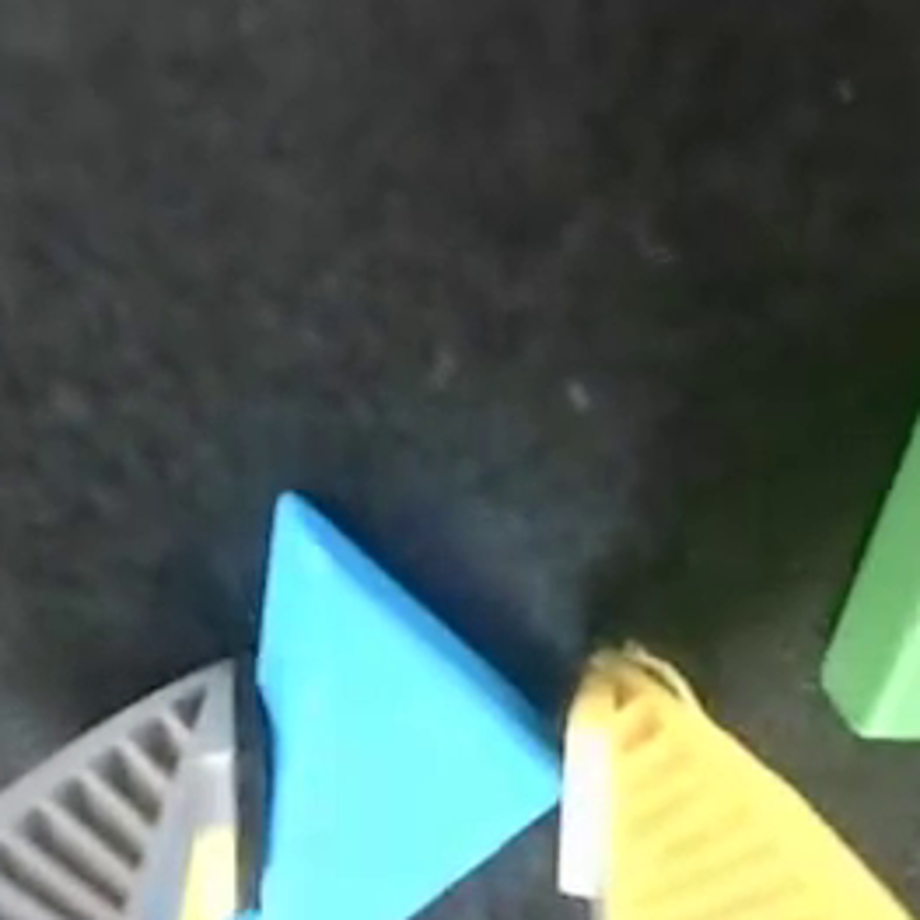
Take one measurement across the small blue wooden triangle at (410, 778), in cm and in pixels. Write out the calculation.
Physical size: about 2.1 cm
Opposite edges: (267, 763), (556, 795)
Size in pixels = sqrt((556 - 267)^2 + (795 - 763)^2) = 291 px
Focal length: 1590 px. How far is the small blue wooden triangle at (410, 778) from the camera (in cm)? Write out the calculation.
Distance from the camera = focal length * physical size / size in pixels = 1590 * 2.1 / 291 = 11.5 cm
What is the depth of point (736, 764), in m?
0.109
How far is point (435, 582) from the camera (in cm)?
11.0
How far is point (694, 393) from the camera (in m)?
0.105
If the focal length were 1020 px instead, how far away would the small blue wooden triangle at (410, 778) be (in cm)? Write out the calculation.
Distance from the camera = focal length * physical size / size in pixels = 1020 * 2.1 / 291 = 7.4 cm
